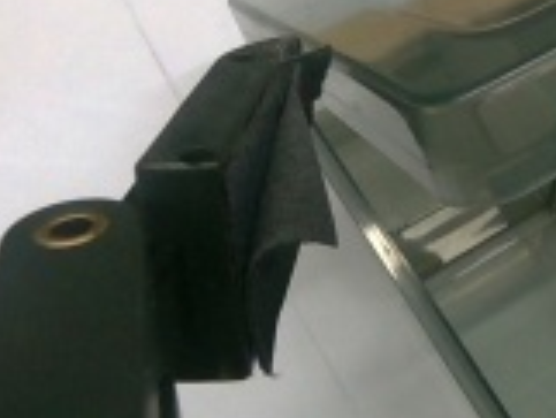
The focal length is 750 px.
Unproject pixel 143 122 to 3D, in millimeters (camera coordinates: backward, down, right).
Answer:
(-234, -26, -38)

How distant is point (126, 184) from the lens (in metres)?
0.227

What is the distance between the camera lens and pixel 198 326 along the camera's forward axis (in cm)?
9.1

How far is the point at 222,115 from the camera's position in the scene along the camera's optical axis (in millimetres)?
94

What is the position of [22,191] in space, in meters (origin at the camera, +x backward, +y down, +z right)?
(-0.232, -0.006, -0.070)

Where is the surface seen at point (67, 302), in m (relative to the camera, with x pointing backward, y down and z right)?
(-0.073, 0.008, -0.018)

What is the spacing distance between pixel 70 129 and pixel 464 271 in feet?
0.407

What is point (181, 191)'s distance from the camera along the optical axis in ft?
0.277

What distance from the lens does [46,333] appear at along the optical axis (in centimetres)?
7.0

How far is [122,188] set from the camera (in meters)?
0.226

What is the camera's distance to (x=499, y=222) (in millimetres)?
195

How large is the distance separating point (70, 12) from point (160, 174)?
0.193 m

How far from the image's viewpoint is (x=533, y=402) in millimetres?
175

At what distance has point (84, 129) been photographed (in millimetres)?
238

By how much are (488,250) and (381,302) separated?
0.031m
